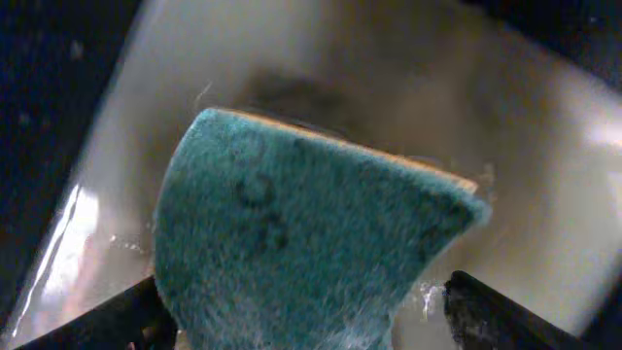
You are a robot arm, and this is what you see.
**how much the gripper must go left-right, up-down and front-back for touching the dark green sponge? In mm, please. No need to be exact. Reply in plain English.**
Roughly 5 mm left, 26 mm up and 15 mm back.

